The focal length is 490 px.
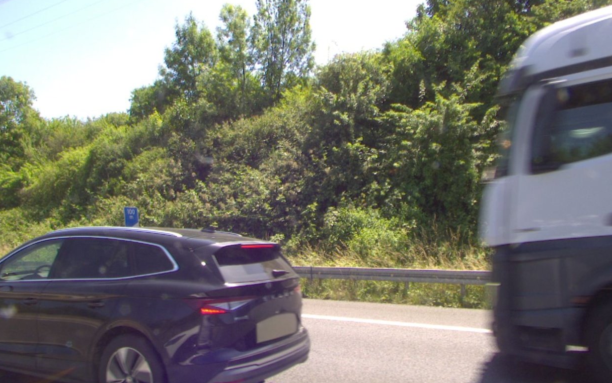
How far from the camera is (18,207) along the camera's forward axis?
29.2 meters

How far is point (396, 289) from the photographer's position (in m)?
12.5

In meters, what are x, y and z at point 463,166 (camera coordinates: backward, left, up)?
(-16.21, -4.94, 0.73)

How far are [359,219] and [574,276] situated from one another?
10.7 meters

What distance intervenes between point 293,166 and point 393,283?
7.17 metres

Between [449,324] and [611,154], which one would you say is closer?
[611,154]

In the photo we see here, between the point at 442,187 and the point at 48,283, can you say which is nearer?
the point at 48,283

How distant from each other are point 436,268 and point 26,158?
3306cm

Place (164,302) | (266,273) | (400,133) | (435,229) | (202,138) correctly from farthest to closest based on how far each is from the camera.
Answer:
(202,138) → (400,133) → (435,229) → (266,273) → (164,302)

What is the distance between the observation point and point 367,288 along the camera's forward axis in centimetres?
1274

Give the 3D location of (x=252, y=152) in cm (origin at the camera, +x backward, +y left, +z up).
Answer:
(-2122, 233, 161)

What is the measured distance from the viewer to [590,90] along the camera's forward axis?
486 cm

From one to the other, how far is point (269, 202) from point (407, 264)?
19.0ft

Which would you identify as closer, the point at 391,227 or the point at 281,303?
the point at 281,303

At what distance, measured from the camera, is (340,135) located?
19.5 meters

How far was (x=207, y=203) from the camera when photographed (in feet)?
64.1

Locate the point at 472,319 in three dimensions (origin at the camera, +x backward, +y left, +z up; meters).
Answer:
(-9.65, -3.19, -2.37)

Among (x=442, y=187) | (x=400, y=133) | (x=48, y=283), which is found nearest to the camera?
(x=48, y=283)

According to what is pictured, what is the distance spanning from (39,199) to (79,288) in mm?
27047

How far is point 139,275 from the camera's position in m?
3.87

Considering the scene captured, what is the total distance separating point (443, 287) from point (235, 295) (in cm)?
953

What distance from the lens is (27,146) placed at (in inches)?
1348

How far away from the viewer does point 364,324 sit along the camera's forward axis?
28.9 feet
